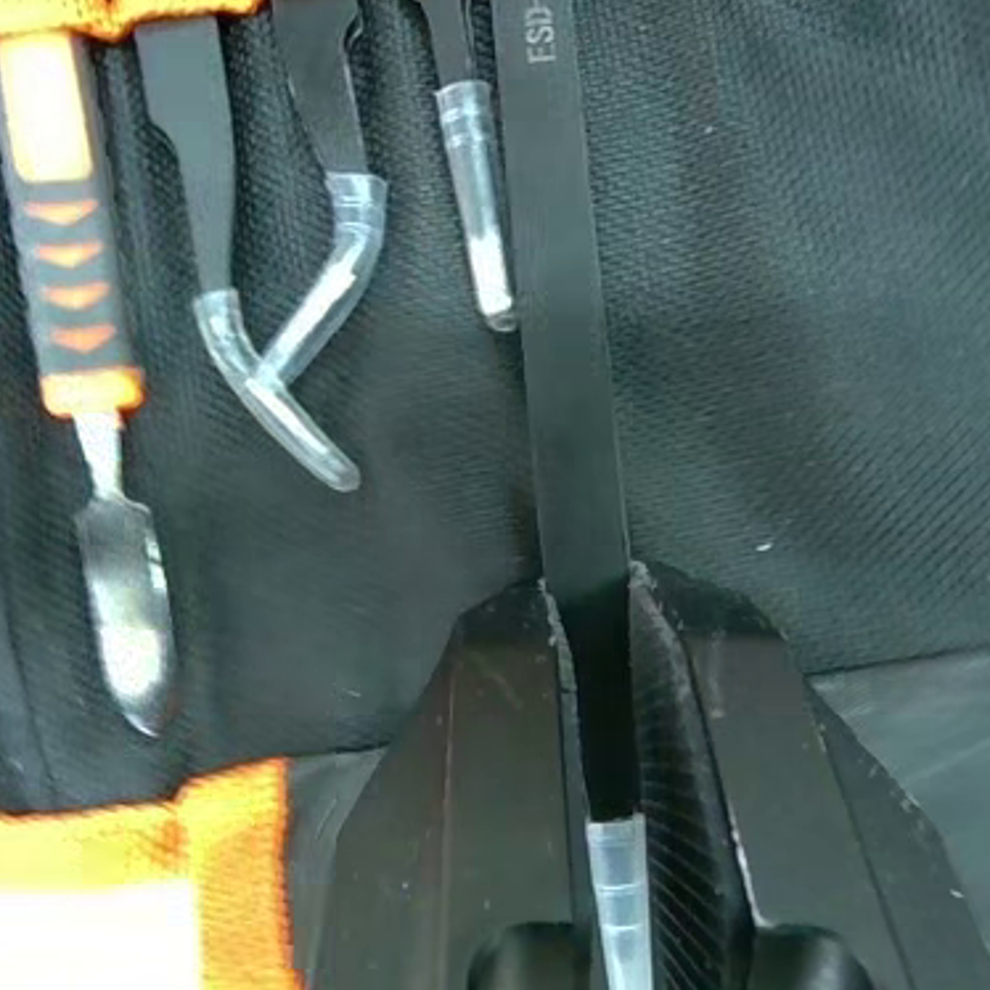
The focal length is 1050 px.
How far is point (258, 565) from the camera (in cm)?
11.0
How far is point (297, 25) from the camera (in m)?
0.105
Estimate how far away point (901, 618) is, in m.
0.108
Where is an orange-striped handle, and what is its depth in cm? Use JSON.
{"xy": [38, 72], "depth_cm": 10.4}
